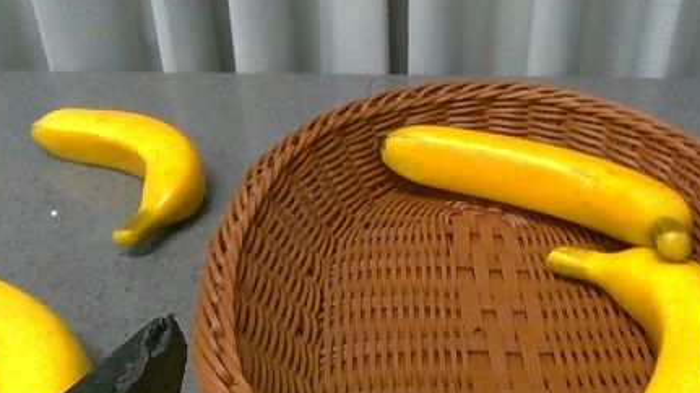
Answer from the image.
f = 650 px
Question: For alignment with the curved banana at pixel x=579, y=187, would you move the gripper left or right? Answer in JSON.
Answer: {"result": "right"}

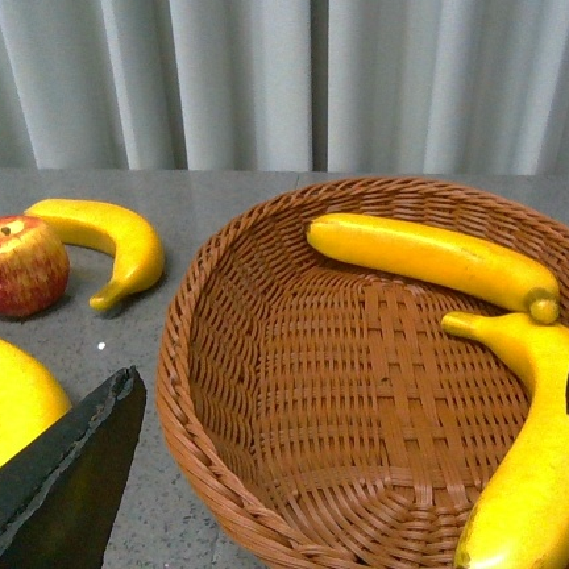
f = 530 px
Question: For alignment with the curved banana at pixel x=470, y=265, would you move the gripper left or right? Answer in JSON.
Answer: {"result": "right"}

